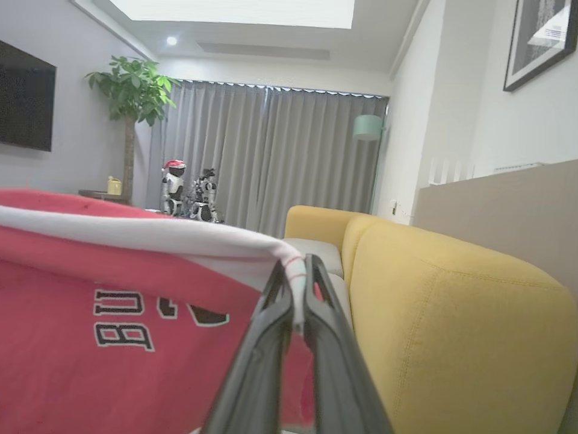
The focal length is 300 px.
distance camera the point at column 505, row 73 -> 4.8 feet
Depth of the point at column 309, row 14 from the viewer? -> 9.1 feet
How far off is the point at column 505, row 73 from the point at column 309, row 14? -> 6.3 feet
